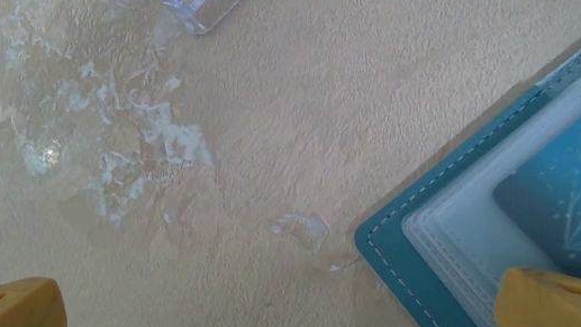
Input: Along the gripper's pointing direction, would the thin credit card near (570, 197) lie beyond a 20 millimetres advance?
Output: nope
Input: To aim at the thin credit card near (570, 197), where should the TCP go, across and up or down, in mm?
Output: 62 millimetres right and 19 millimetres up
